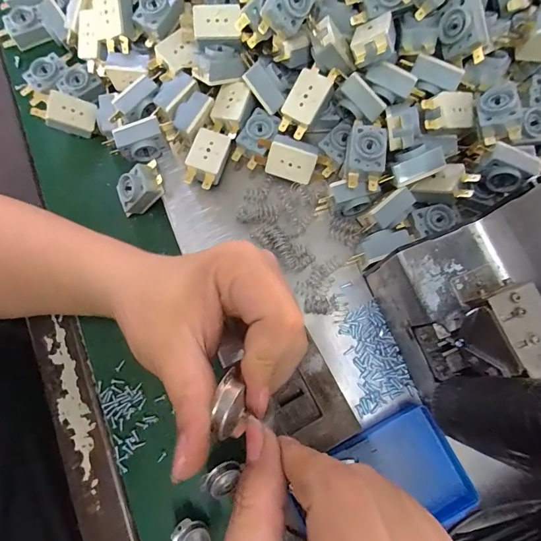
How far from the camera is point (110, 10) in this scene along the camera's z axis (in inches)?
11.51

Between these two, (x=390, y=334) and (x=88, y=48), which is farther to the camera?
(x=88, y=48)

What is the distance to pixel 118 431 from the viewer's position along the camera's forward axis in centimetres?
28.6

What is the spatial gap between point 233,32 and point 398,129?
151 mm

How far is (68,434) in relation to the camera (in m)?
0.28

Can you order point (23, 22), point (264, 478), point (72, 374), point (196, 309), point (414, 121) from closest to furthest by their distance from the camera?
point (264, 478)
point (196, 309)
point (414, 121)
point (72, 374)
point (23, 22)

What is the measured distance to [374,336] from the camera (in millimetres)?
280

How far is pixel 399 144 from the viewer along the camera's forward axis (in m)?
0.27

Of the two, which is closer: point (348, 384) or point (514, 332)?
point (514, 332)

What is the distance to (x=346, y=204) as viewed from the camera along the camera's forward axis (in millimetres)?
284

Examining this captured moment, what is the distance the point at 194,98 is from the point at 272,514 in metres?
0.29

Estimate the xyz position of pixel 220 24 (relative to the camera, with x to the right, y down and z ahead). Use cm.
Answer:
(-3.9, -19.4, 28.9)

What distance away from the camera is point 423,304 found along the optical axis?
211mm

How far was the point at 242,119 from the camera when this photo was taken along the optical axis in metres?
0.30

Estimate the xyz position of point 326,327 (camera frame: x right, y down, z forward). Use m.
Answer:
(0.043, 0.044, 0.282)

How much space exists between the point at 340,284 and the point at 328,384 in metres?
0.08

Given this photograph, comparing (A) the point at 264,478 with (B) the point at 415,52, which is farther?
(B) the point at 415,52

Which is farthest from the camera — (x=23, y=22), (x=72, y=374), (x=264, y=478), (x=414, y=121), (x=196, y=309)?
(x=23, y=22)

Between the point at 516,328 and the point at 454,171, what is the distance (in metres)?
0.14

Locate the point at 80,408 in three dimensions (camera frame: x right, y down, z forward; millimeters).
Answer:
(-149, 108, 289)

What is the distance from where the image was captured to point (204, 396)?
143 mm

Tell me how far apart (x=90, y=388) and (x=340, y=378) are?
197 mm

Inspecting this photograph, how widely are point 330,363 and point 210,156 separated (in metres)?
0.18
